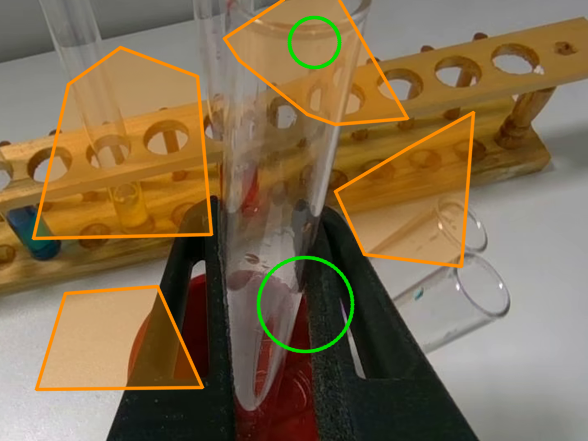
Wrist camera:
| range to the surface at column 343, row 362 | 3.4 inches |
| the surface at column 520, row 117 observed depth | 13.1 inches |
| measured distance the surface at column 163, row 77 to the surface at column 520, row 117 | 9.9 inches |
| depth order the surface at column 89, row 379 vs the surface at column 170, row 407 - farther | The surface at column 89, row 379 |
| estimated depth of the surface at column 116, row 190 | 10.8 inches |
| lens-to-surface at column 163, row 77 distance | 16.1 inches |
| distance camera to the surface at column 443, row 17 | 17.5 inches |
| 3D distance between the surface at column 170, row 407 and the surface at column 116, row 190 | 8.5 inches |
